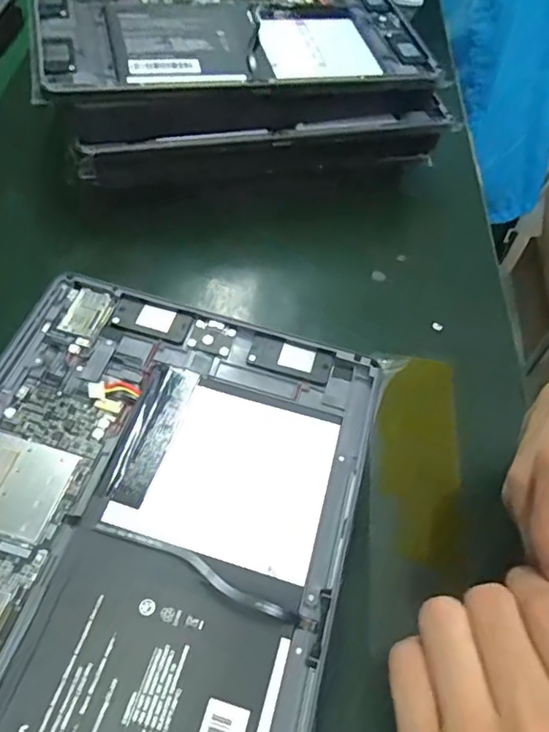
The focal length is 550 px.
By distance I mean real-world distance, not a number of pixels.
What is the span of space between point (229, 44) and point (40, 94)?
0.422 ft

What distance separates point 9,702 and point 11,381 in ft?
0.422

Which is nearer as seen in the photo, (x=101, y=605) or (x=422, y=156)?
(x=101, y=605)

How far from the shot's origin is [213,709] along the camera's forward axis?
0.576 ft

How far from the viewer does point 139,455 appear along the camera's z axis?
0.748 feet

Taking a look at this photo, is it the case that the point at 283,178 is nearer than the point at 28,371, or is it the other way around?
the point at 28,371

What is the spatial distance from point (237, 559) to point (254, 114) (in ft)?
0.928

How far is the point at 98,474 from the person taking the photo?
221 mm

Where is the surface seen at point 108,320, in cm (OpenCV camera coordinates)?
(-8.1, -2.1, 26.7)

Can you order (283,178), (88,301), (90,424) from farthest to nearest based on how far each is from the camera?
1. (283,178)
2. (88,301)
3. (90,424)

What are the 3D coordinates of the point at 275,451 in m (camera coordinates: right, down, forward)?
(0.000, 0.038, 0.239)

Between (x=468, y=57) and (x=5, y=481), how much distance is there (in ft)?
2.362

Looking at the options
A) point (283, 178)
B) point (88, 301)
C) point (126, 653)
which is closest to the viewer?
point (126, 653)

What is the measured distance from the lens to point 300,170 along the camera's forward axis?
394 mm

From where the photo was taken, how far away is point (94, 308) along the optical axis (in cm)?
27.0

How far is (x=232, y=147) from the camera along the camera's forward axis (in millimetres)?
361

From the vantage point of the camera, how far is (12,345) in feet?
0.830

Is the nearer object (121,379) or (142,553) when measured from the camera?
(142,553)

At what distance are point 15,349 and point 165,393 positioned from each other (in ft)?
0.238

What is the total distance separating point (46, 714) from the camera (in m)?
0.170

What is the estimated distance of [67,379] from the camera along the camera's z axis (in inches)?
9.68

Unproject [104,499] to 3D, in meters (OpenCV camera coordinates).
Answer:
(-0.067, 0.053, 0.214)

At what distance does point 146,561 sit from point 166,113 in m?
0.273
